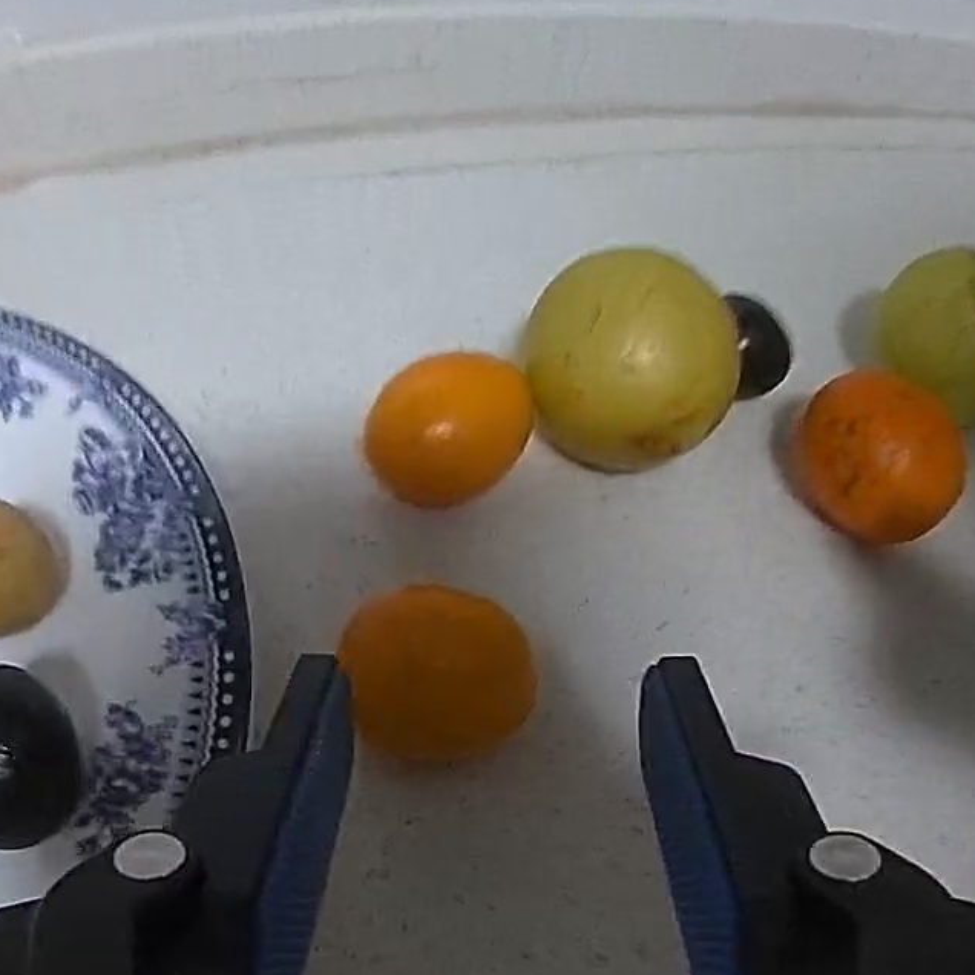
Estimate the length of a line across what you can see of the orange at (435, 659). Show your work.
Physical span ≈ 3.0 cm
Edge pixels: (416, 585), (461, 756)
Span in the image = √((461 − 416)² + (756 − 585)²) = 177 px
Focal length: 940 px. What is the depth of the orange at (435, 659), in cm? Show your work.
Distance from the camera = focal length × physical span ÷ span in the image = 940 × 3.0 ÷ 177 = 15.9 cm
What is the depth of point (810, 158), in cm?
34.7
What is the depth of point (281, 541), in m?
0.19
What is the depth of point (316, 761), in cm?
9.8
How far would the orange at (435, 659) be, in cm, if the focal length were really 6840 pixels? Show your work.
Distance from the camera = focal length × physical span ÷ span in the image = 6840 × 3.0 ÷ 177 = 115.9 cm
